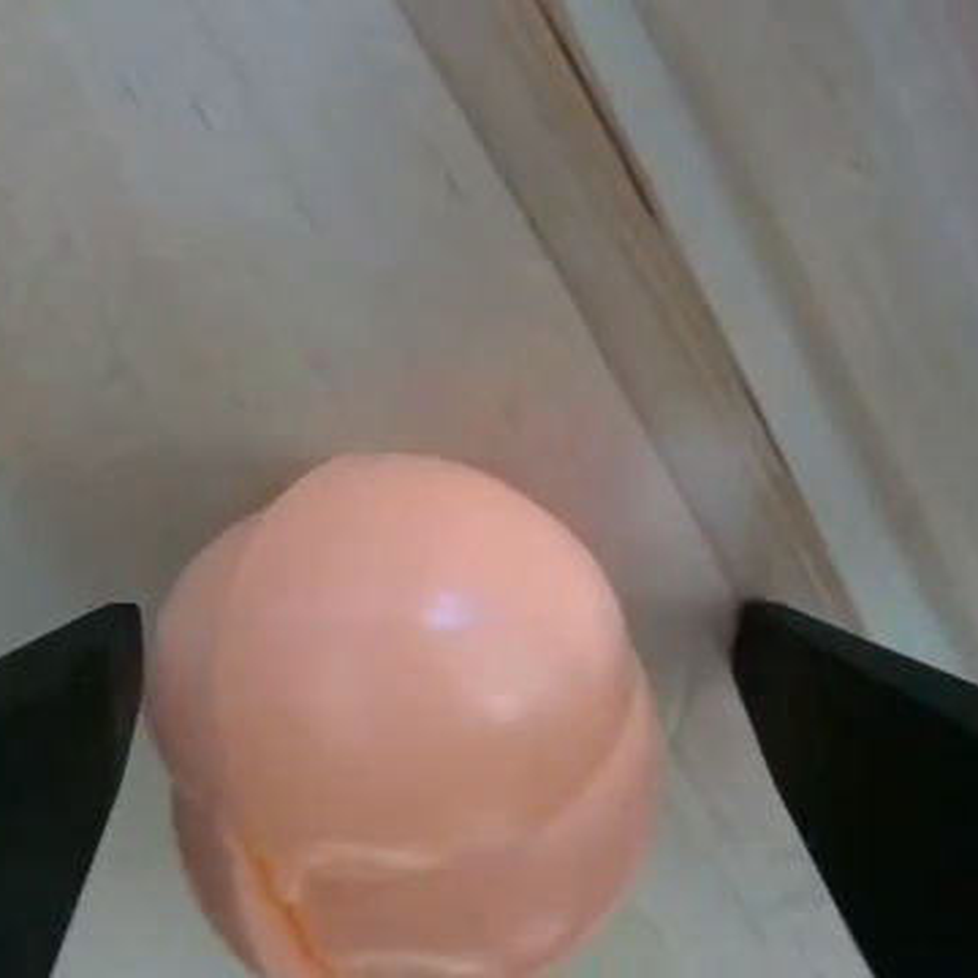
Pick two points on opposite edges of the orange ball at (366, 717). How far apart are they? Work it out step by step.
Physical span ≈ 5.2 cm
Edge pixels: (150, 717), (653, 717)
Apparent span = 653 - 150 = 503 px
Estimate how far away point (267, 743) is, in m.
0.078
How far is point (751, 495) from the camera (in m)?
0.103
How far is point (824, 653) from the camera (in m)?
0.091
